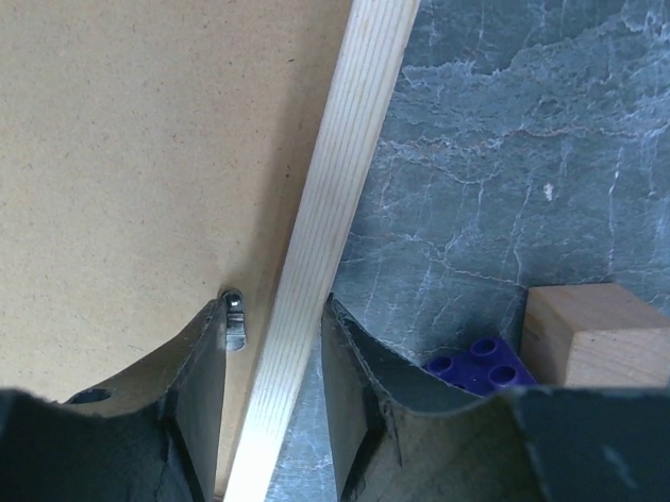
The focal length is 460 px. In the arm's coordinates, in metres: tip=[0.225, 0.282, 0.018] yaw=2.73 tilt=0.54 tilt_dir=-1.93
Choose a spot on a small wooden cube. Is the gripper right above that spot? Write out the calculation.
Small wooden cube: at (599, 340)
Spot straight below the gripper: (274, 308)
Offset right in the image ≈ 0.094 m
Offset up in the image ≈ -0.001 m
Image right, in the arm's axes = (cos(yaw), sin(yaw)) = (cos(2.73), sin(2.73)) = (-0.916, 0.400)
Image up, in the arm's axes = (-sin(yaw), cos(yaw)) = (-0.400, -0.916)
Move = offset right × image right + offset up × image up = 0.094 × (-0.916, 0.400) + (-0.001) × (-0.400, -0.916) = (-0.086, 0.039) m
New position = tip + move = (0.225, 0.282) + (-0.086, 0.039) = (0.139, 0.321) m
Length of the move = √((-0.086)² + 0.039²) = 0.094 m
Lined up (within 0.02 m)? 0.094 ≥ 0.02, so no
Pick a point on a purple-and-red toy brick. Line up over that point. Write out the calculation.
Purple-and-red toy brick: at (483, 369)
Spot straight below the gripper: (274, 308)
Offset right in the image ≈ 0.070 m
Offset up in the image ≈ -0.021 m
Image right, in the arm's axes = (cos(yaw), sin(yaw)) = (cos(2.73), sin(2.73)) = (-0.916, 0.400)
Image up, in the arm's axes = (-sin(yaw), cos(yaw)) = (-0.400, -0.916)
Move = offset right × image right + offset up × image up = 0.070 × (-0.916, 0.400) + (-0.021) × (-0.400, -0.916) = (-0.056, 0.047) m
New position = tip + move = (0.225, 0.282) + (-0.056, 0.047) = (0.169, 0.329) m
Length of the move = √((-0.056)² + 0.047²) = 0.073 m
Lined up before the move (within 0.02 m)? 0.073 ≥ 0.02, so no
